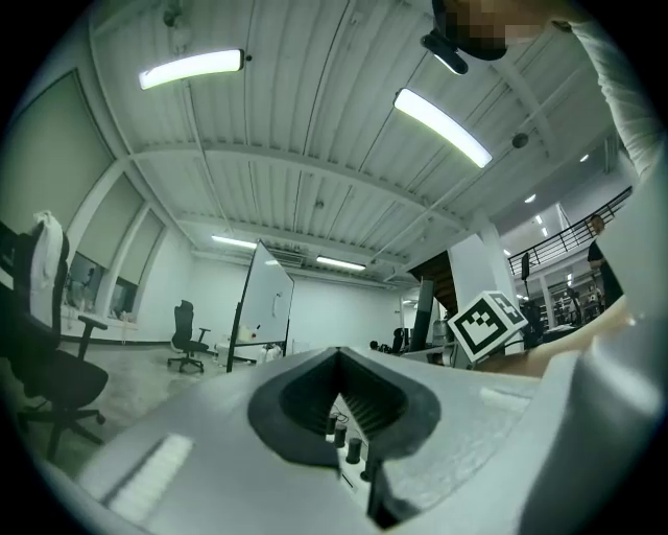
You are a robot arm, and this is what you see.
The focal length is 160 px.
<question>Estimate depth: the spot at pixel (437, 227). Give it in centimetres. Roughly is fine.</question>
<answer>approx. 256 cm</answer>
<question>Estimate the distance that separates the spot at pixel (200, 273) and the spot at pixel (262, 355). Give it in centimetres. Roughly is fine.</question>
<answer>approx. 280 cm</answer>
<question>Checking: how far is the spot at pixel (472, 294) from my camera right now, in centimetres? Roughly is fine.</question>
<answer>approx. 224 cm</answer>
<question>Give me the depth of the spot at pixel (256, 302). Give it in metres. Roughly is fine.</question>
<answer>approx. 1.22 m</answer>
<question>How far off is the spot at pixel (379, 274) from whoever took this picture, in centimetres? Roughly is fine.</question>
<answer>approx. 460 cm</answer>
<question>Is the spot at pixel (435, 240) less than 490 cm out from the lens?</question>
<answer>yes</answer>
